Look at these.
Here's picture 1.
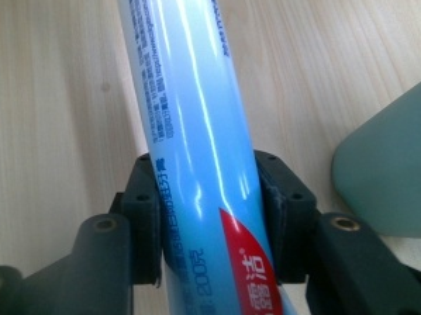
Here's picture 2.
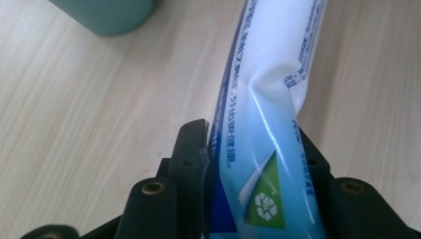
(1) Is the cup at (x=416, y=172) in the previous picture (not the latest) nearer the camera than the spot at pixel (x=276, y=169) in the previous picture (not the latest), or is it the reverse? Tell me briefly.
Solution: Pretty sure it's the spot at pixel (x=276, y=169) in the previous picture (not the latest).
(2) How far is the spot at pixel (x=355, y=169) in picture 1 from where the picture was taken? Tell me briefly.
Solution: Its depth is about 184 millimetres.
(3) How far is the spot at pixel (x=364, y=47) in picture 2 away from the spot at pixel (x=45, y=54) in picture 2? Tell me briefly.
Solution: It's about 251 millimetres.
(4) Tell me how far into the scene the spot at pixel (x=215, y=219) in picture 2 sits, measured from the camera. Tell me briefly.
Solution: I'd estimate 82 millimetres.
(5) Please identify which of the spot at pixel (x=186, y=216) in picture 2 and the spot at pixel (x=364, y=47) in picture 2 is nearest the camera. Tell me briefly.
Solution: The spot at pixel (x=186, y=216) in picture 2.
